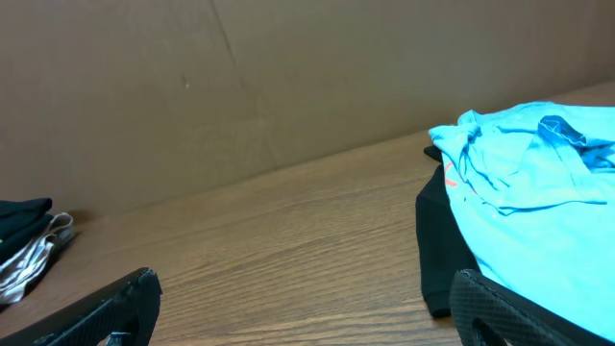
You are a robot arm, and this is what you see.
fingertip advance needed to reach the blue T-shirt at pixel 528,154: 286 millimeters
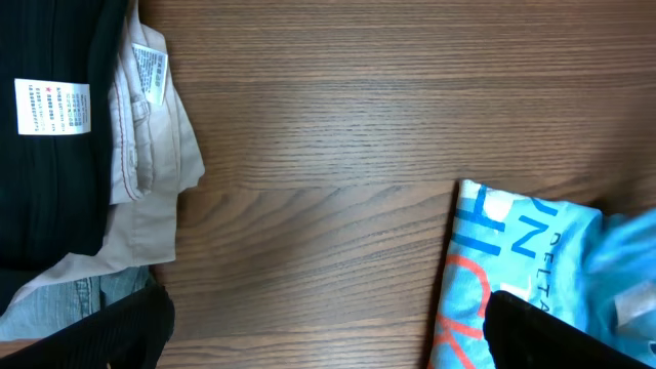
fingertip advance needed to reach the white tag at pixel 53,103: 92 millimeters
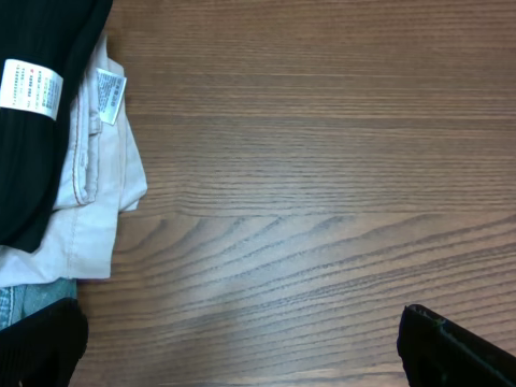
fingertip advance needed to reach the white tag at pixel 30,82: 122 millimeters
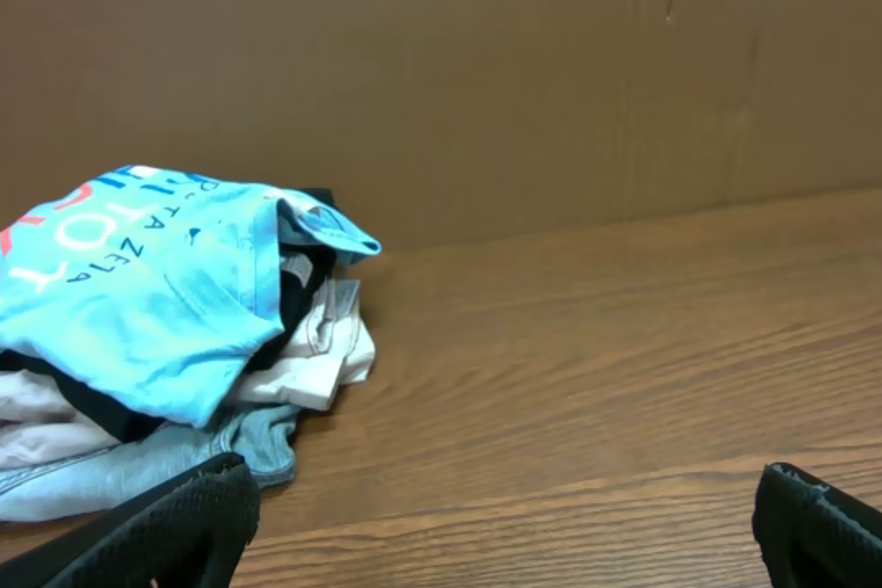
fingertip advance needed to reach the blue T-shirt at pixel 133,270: 248 millimeters
